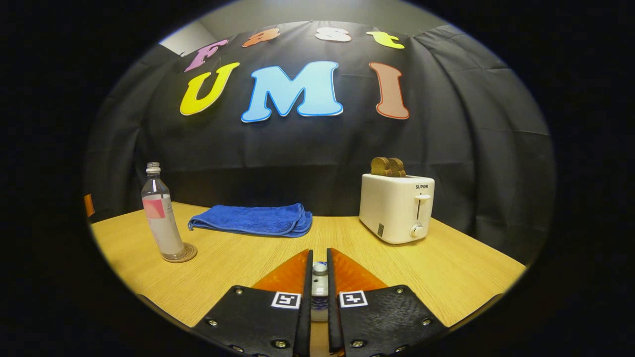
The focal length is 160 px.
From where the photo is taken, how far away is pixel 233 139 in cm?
46.9

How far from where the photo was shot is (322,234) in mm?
383

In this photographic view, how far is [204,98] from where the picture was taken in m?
0.426

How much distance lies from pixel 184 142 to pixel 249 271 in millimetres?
609

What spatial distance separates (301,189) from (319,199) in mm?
70

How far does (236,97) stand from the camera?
452mm

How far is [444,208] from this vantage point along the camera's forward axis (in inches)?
19.00

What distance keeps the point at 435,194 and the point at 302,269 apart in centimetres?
61.6

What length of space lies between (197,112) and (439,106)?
1.002 meters

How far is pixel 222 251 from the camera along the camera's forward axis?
0.257 meters

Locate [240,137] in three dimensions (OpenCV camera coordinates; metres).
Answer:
(-0.260, -0.172, 0.469)

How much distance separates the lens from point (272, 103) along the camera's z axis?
45.9 cm

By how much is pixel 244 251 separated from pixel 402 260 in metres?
0.311

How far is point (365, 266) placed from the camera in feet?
0.766

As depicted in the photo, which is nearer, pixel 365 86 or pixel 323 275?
pixel 323 275

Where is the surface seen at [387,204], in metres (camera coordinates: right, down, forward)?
(0.144, 0.051, 0.304)

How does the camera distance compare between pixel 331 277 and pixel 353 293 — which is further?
pixel 331 277

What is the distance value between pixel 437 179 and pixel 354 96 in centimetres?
47.0

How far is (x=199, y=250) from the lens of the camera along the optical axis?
0.770ft

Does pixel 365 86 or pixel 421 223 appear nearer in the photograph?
pixel 421 223

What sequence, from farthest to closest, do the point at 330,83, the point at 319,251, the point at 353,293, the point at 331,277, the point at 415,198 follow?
the point at 330,83 → the point at 319,251 → the point at 415,198 → the point at 331,277 → the point at 353,293

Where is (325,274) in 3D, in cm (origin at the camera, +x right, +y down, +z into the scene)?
(0.6, 7.8, 10.1)

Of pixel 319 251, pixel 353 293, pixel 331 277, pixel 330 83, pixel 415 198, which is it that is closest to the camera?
pixel 353 293
